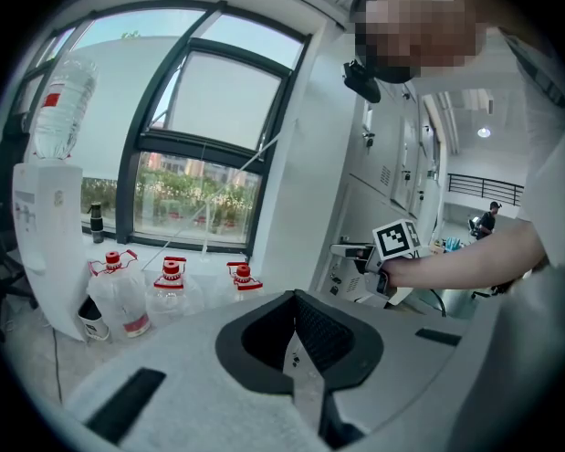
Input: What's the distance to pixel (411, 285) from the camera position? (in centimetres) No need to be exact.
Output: 21 centimetres
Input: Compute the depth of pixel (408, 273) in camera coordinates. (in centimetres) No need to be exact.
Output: 21 centimetres
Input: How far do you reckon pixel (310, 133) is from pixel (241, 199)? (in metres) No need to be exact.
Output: 0.64 metres
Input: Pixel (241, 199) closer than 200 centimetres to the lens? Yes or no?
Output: yes
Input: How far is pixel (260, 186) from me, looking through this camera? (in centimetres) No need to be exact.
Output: 91 centimetres
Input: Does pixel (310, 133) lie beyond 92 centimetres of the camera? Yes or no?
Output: no
